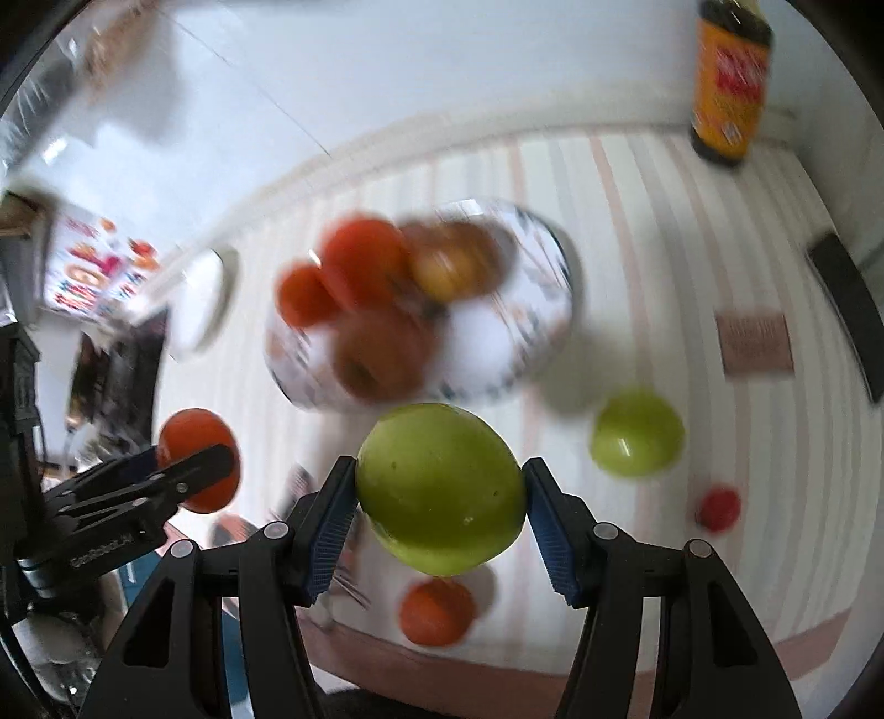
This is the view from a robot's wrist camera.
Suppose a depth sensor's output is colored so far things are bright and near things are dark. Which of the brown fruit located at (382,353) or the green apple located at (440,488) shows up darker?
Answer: The green apple.
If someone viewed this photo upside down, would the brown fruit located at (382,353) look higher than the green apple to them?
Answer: No.
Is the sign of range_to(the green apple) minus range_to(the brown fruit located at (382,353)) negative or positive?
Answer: Negative.
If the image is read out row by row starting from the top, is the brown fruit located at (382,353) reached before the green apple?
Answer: Yes.
